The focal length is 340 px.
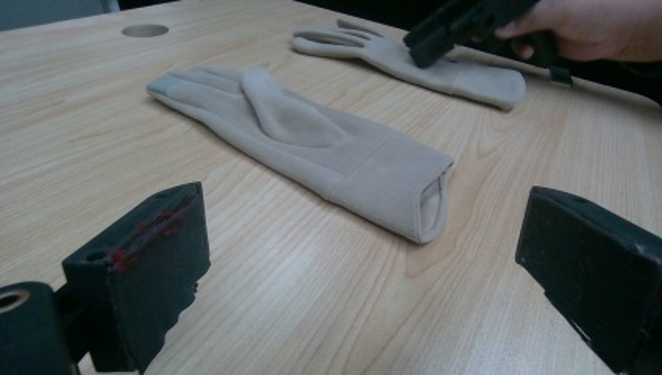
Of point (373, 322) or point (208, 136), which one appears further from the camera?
point (208, 136)

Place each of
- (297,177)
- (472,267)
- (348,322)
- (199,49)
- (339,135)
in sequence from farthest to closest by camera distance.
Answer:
(199,49)
(339,135)
(297,177)
(472,267)
(348,322)

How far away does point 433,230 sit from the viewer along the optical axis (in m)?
0.185

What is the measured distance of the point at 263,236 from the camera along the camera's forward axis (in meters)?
0.175

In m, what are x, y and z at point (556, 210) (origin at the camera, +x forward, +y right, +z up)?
(0.077, 0.052, -0.005)

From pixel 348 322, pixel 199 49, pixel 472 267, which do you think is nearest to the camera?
pixel 348 322

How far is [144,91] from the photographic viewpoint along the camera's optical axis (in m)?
0.281

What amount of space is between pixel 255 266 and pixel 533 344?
0.415 feet

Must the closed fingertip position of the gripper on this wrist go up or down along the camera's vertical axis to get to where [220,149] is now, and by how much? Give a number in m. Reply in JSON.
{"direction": "up", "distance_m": 0.034}

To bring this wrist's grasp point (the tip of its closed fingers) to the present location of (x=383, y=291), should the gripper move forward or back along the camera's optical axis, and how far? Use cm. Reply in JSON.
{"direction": "forward", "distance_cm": 4.3}

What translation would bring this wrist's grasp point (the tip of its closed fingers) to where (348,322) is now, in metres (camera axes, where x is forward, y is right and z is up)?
(0.030, -0.002, -0.050)

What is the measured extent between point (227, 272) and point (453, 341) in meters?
0.104

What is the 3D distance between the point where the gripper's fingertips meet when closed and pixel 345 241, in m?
0.067

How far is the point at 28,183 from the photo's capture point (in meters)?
0.190

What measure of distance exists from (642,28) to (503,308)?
320 millimetres

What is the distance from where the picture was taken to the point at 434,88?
0.325 m

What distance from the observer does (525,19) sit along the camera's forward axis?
0.309 meters

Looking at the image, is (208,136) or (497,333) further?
(208,136)

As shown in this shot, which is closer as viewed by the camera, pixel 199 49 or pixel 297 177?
pixel 297 177

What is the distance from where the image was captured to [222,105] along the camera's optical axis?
0.257 meters

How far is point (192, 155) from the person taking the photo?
222 millimetres

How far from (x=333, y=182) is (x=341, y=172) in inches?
0.44

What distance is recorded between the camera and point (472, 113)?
297 millimetres

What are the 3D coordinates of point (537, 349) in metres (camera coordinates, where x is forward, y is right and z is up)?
(0.141, 0.087, -0.068)

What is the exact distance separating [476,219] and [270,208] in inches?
4.69

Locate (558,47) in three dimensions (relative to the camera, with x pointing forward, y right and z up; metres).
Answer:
(0.337, 0.228, 0.141)

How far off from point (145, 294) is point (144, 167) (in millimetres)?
165
